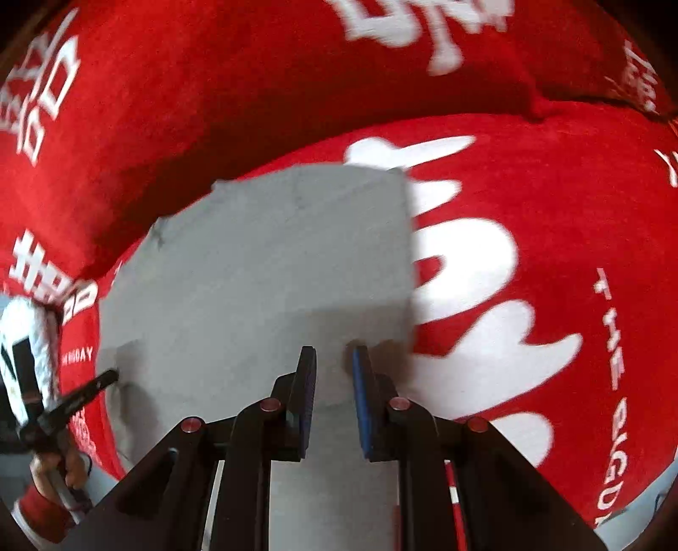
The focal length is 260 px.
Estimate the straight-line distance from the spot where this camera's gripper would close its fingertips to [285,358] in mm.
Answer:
56

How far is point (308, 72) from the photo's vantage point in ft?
0.497

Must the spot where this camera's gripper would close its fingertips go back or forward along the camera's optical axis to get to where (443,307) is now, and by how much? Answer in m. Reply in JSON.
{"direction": "forward", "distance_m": 0.032}

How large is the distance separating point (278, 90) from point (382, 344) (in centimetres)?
20.8

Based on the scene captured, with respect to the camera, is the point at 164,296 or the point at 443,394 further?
the point at 164,296

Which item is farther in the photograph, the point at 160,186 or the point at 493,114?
the point at 160,186

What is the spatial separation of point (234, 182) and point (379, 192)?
15.9 cm

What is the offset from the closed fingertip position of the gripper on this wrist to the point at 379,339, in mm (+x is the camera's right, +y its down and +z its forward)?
(26, -5, 33)

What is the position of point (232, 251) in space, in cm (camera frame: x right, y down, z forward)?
(-10.2, -3.6, 24.3)

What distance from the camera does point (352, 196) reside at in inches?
8.20

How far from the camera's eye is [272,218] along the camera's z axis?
9.13 inches

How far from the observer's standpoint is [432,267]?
17.0cm

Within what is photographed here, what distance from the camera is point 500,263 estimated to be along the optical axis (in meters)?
0.155

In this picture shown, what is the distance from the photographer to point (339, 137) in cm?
22.5

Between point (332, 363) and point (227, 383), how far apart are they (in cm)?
8.8

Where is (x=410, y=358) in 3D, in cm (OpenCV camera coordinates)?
(4.7, 4.4, 15.7)

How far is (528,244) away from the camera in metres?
0.151

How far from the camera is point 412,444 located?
61 mm

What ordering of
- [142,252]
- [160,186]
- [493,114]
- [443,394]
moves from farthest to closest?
1. [142,252]
2. [160,186]
3. [493,114]
4. [443,394]

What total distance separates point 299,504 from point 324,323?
137mm

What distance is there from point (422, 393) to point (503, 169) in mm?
187

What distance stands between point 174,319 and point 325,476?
0.222m

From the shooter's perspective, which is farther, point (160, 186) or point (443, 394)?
point (160, 186)

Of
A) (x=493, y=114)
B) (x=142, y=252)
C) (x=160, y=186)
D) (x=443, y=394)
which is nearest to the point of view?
(x=443, y=394)

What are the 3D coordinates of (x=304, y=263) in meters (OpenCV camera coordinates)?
(-0.025, -0.019, 0.204)

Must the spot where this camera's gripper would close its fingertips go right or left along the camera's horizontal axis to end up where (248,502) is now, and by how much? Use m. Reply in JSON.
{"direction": "left", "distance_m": 0.021}

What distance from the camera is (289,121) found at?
0.197m
